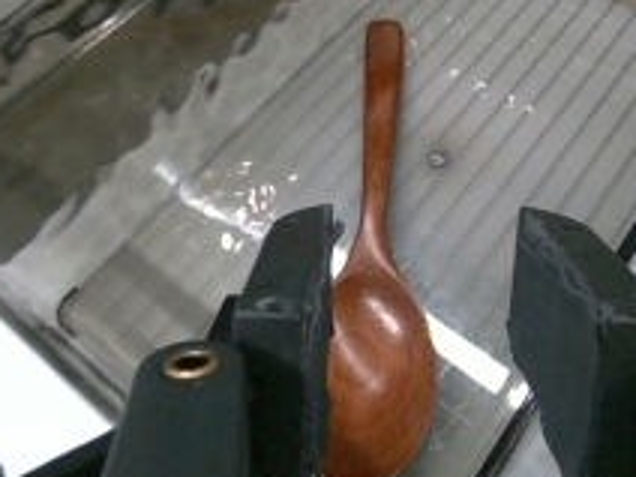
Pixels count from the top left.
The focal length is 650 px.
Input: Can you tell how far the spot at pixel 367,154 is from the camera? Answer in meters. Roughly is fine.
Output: 0.23 m.
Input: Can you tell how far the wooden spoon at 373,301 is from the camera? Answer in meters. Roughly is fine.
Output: 0.19 m.
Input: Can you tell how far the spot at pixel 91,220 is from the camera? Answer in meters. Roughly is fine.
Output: 0.22 m.
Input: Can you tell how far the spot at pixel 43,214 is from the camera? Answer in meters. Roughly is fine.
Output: 0.21 m.
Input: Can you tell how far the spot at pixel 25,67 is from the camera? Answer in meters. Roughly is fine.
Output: 0.20 m.
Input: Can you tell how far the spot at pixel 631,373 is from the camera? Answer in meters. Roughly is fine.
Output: 0.07 m.
